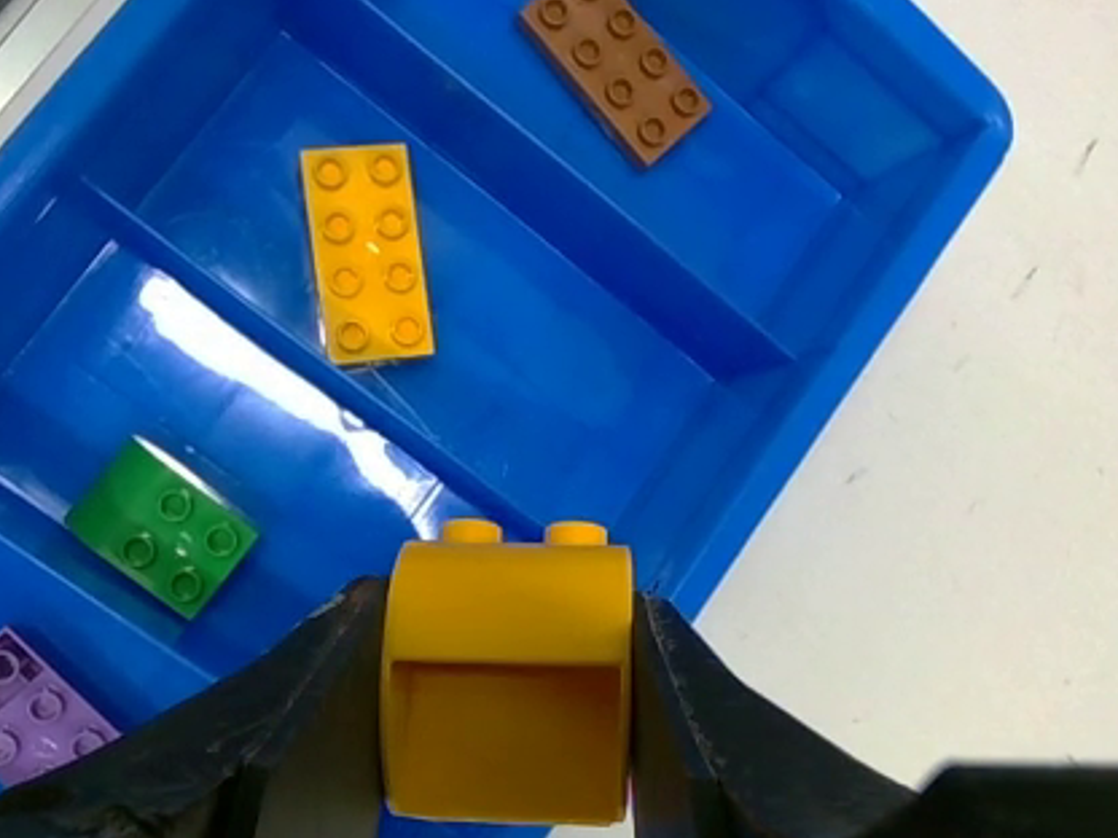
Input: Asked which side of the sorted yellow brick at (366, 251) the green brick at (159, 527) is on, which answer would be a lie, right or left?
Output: right
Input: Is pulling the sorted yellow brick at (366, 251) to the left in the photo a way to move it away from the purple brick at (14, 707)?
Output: no
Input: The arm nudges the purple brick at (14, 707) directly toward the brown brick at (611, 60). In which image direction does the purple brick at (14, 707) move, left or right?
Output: right
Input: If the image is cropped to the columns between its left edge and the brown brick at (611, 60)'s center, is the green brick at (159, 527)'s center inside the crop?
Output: yes
